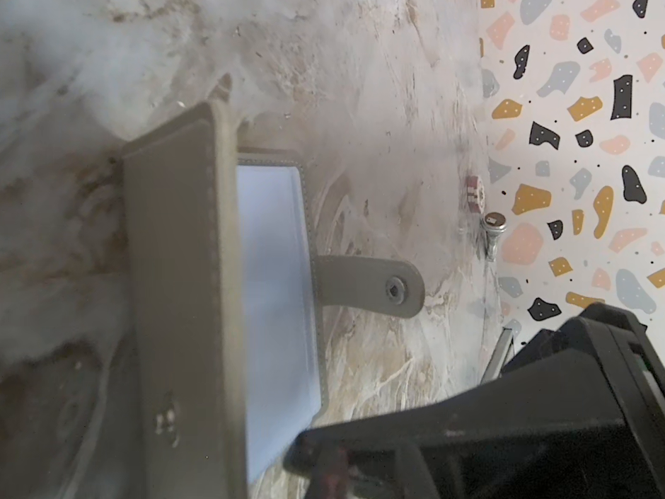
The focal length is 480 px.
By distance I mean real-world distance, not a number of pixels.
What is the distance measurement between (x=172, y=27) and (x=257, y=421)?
12.1 centimetres

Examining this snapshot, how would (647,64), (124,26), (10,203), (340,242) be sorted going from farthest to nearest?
(647,64)
(340,242)
(124,26)
(10,203)

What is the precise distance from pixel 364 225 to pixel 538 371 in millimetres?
148

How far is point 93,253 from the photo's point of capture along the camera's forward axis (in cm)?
12.3

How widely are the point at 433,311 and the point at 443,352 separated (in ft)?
0.14

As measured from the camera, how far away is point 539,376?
122mm

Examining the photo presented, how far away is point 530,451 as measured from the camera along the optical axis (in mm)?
117

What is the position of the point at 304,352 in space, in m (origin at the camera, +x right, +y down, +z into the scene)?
(-0.010, 0.037, 0.192)

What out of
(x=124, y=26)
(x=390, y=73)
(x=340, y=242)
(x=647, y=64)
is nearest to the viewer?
(x=124, y=26)

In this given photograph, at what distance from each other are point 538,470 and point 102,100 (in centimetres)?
14.2

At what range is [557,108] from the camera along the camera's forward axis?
1.977ft

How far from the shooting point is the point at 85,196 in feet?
0.40

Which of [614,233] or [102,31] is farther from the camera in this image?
[614,233]

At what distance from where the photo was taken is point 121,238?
0.13m

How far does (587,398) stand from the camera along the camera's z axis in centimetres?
11.8

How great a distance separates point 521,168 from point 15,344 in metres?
0.64

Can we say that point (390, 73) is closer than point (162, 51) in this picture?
No

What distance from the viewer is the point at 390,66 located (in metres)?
0.30

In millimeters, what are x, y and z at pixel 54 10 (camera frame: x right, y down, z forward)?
(-64, -52, 112)

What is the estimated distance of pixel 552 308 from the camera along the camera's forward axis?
0.67 m

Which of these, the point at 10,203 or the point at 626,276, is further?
the point at 626,276

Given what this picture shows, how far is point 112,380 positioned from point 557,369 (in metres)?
0.11

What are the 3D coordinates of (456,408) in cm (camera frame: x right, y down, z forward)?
(3.0, 3.5, 11.6)
